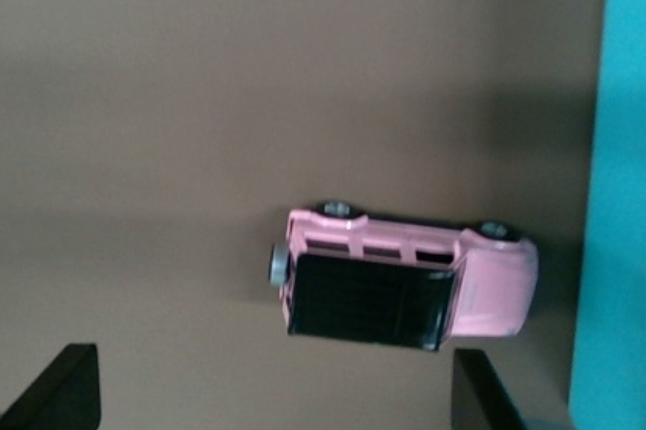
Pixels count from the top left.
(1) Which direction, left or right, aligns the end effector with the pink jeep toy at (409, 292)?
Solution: Right.
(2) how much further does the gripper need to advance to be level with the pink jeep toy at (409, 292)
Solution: 3.9 in.
